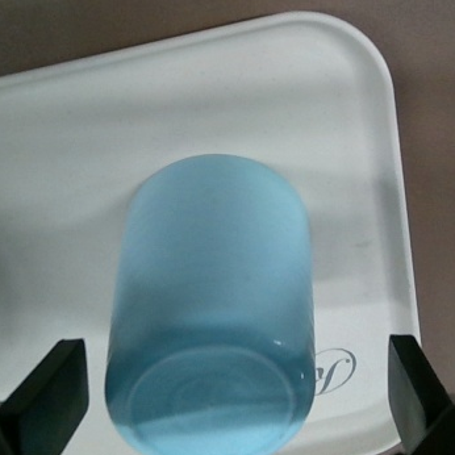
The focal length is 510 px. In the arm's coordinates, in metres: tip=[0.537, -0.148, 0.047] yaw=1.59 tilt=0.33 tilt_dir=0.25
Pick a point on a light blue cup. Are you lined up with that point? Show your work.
Light blue cup: pixel (211, 378)
Spot straight below the gripper: (240, 345)
Offset right in the image ≈ -0.008 m
Offset up in the image ≈ 0.020 m, ignoring height (the point only appears below the landing spot because of the viewpoint)
Image right, in the arm's axes = (cos(yaw), sin(yaw)) = (cos(1.59), sin(1.59)) = (-0.019, 1.000)
Image up, in the arm's axes = (-sin(yaw), cos(yaw)) = (-1.000, -0.019)
Move = offset right × image right + offset up × image up = -0.008 × (-0.019, 1.000) + 0.020 × (-1.000, -0.019) = (-0.020, -0.008) m
New position = tip + move = (0.537, -0.148) + (-0.020, -0.008) = (0.517, -0.156) m
Length of the move = √((-0.020)² + (-0.008)²) = 0.022 m
Lined up (within 0.02 m)? 0.022 ≥ 0.02, so no
